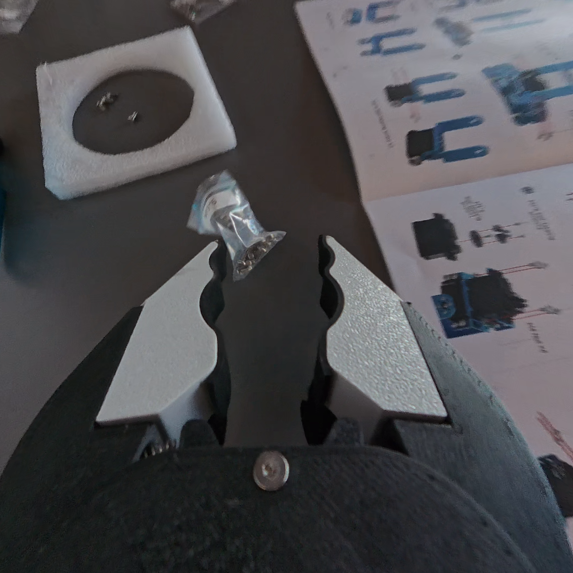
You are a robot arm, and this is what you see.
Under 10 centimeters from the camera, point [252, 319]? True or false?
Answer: false
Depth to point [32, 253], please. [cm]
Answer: 16.6 centimeters, roughly.
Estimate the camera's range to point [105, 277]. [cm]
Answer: The camera is 16.2 centimeters from point [105, 277].
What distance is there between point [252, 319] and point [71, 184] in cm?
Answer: The distance is about 13.6 centimeters.
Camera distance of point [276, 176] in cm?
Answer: The depth is 18.3 centimeters.
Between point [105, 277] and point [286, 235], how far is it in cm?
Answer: That's roughly 10.6 centimeters.
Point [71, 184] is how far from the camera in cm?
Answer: Depth: 16.6 centimeters.
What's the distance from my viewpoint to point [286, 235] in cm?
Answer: 17.0 centimeters or so.
